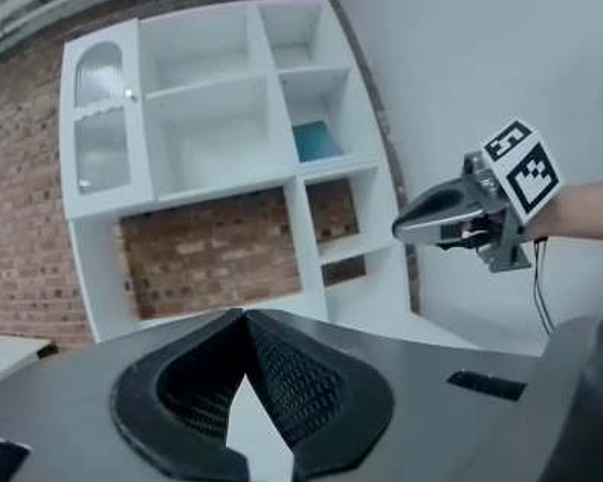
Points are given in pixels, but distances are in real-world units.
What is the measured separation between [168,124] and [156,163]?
24.8 cm

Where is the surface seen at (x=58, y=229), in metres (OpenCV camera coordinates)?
(-1.059, 0.000, 0.673)

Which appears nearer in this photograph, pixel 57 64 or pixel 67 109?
pixel 67 109

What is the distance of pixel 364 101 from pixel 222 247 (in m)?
0.75

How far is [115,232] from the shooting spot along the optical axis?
2.489 feet

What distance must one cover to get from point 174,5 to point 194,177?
3.213 feet

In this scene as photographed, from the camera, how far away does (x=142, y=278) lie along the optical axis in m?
0.82

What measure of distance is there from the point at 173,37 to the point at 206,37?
0.443 feet

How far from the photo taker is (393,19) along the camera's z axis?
752 millimetres

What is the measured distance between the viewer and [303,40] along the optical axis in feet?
2.64

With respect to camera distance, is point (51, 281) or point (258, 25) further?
point (51, 281)

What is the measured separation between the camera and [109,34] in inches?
15.25

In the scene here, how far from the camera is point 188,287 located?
0.88 metres

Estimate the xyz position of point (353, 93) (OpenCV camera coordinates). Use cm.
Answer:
(20.1, -48.7, 70.4)

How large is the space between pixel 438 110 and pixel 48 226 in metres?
1.77

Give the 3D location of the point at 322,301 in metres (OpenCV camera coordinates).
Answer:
(0.066, 0.179, 0.708)

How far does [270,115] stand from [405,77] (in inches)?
26.44

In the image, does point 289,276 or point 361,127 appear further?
point 289,276

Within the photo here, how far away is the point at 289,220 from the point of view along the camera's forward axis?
877 mm

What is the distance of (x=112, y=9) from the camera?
56.0 cm

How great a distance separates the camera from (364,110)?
0.69 meters
